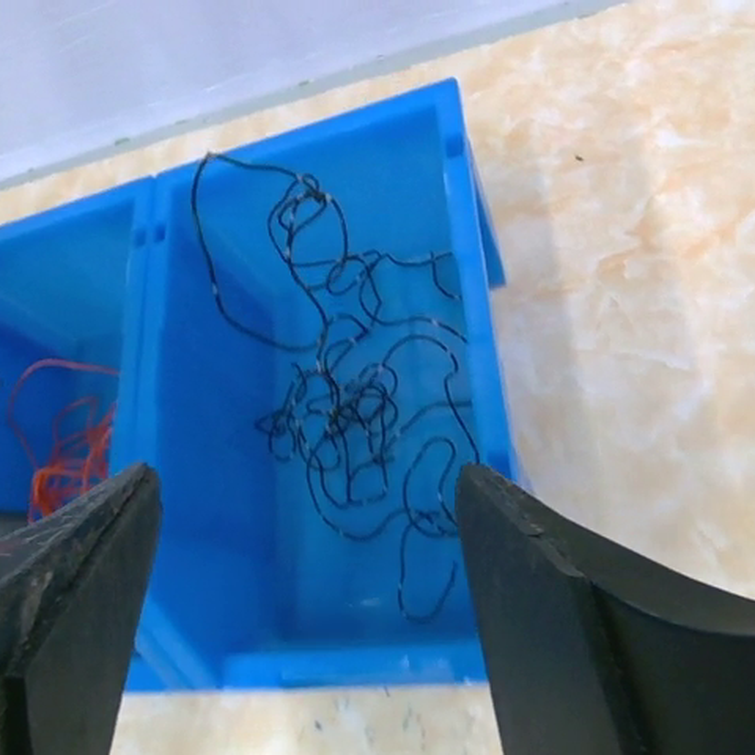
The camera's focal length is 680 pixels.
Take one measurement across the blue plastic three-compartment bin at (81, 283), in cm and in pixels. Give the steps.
Physical size ≈ 24.6 cm
Opposite edges: (85, 200), (243, 686)
Size in pixels = √((243 − 85)² + (686 − 200)²) = 511 px
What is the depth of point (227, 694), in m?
0.346
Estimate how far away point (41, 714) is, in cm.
8.7
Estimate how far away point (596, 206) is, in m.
0.366
